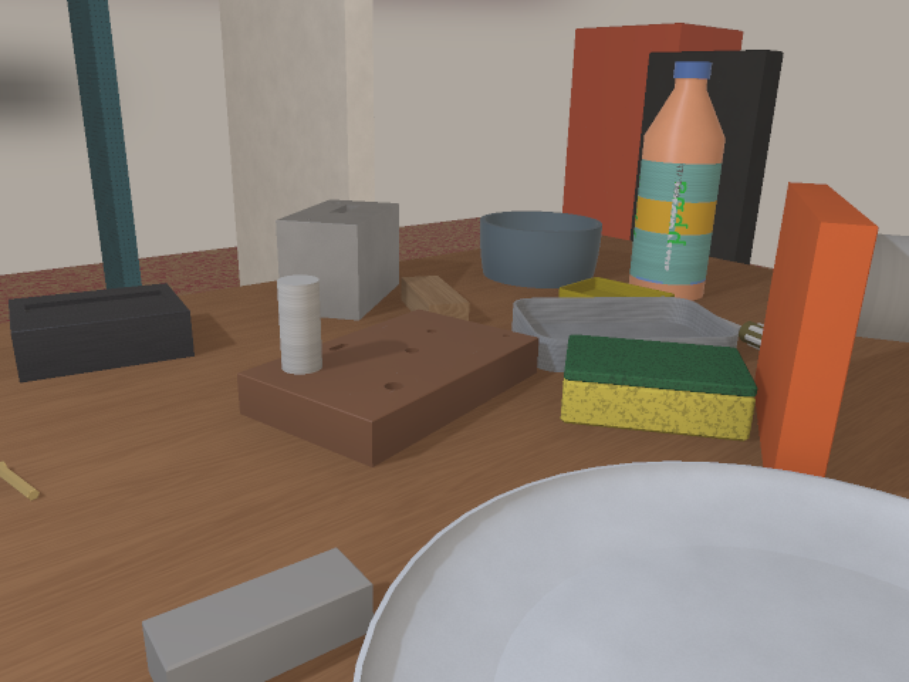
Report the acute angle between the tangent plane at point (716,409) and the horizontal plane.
90 degrees
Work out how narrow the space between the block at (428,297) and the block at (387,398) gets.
2.5 cm
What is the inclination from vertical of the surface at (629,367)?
90 degrees
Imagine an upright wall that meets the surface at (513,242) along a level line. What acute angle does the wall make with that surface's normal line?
88 degrees
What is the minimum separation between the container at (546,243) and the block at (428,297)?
7.9 cm
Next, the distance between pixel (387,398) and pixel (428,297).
20.6 cm
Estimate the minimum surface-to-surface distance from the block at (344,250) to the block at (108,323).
8.2 cm
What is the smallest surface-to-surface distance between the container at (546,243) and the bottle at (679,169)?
3.3 cm
